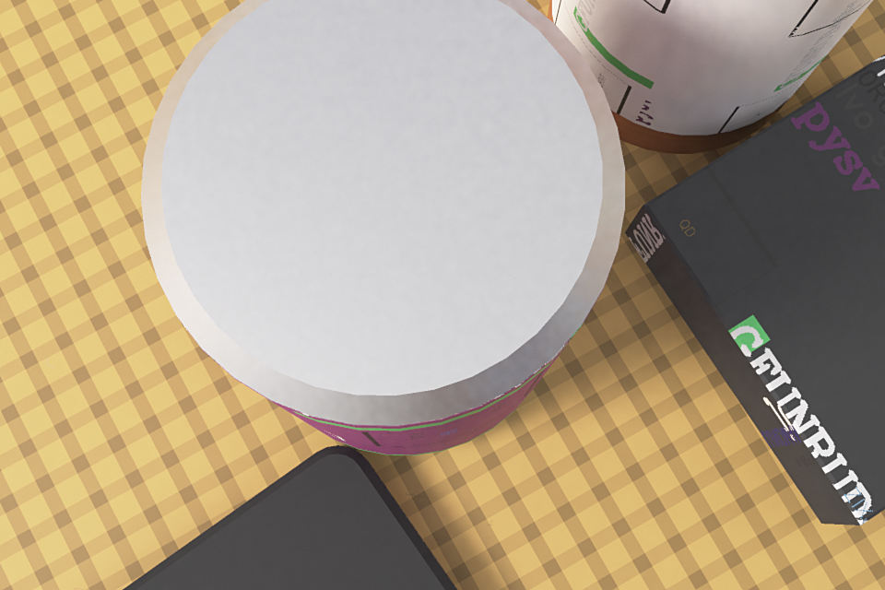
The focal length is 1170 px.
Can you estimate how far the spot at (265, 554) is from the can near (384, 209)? 11.6 cm.
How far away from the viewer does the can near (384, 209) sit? 17.4 cm.
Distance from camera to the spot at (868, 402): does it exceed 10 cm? Yes.
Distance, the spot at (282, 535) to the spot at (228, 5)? 13.3 cm.
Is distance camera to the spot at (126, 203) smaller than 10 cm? No.
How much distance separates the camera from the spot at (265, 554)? 26.0 cm.
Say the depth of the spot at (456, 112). 17.6 cm.
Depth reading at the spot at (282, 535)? 26.1 cm.
